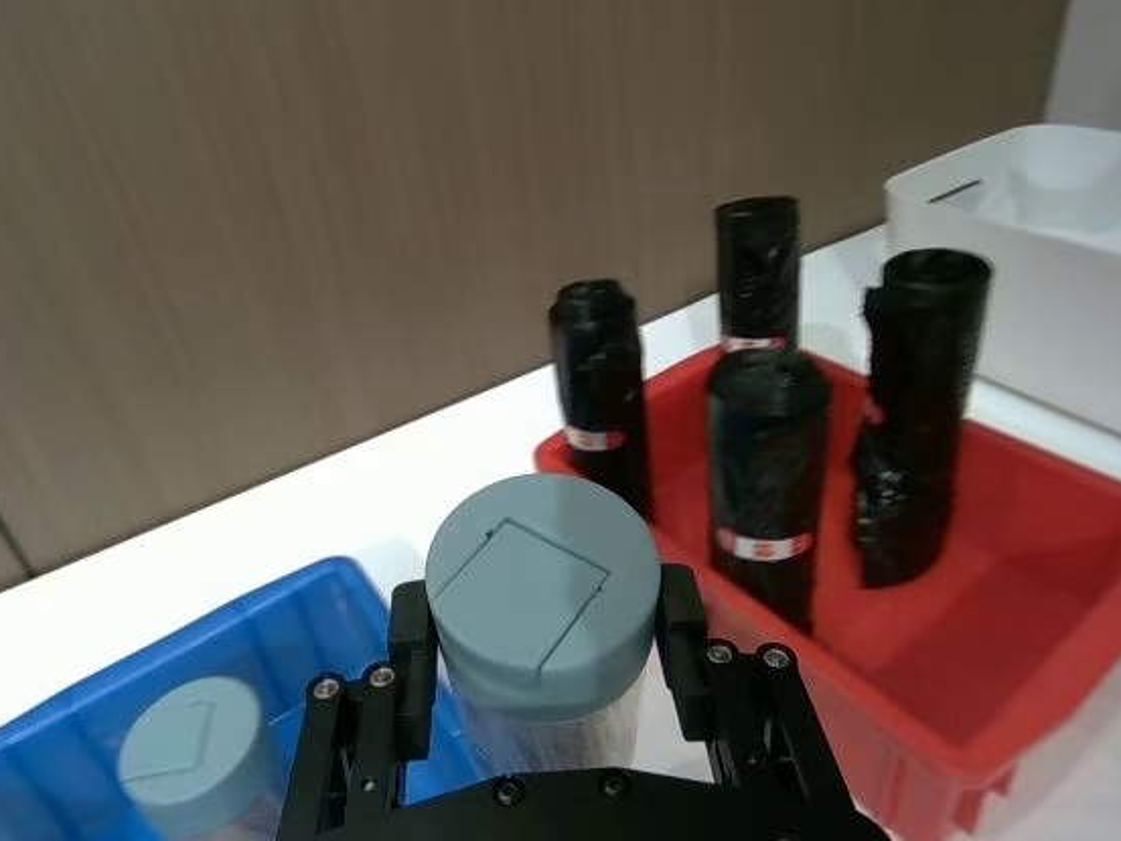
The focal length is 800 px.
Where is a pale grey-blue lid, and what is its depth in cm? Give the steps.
Pixel: (542, 566)
Edge pixels: (543, 475), (543, 720)
Apparent span = 720 - 475 = 245 px
Actual span: about 5.3 cm
Distance = focal length * actual span / apparent span = 800 * 5.3 / 245 = 17.3 cm
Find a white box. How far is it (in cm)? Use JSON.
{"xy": [1051, 201], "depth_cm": 61.6}
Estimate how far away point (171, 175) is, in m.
0.445
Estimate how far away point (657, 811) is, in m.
0.133
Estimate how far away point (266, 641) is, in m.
0.360
